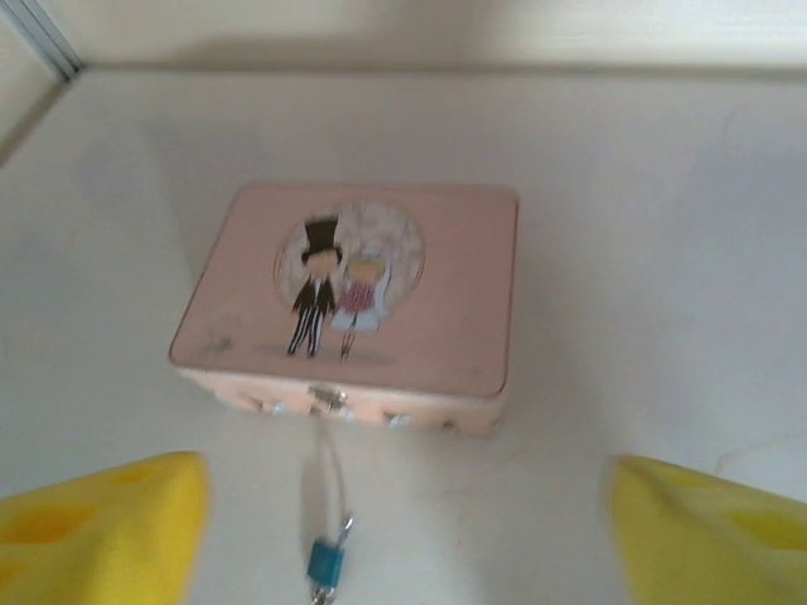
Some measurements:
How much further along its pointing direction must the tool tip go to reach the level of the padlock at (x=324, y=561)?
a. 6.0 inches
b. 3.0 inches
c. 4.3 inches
a.
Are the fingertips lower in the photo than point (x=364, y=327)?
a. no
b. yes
b.
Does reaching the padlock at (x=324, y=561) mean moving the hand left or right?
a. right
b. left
b.
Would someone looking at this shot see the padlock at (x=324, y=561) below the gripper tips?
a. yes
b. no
a.
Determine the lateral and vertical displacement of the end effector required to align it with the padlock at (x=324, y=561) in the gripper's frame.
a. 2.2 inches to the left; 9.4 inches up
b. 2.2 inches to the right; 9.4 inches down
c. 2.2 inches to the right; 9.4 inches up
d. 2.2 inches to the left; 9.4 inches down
d.
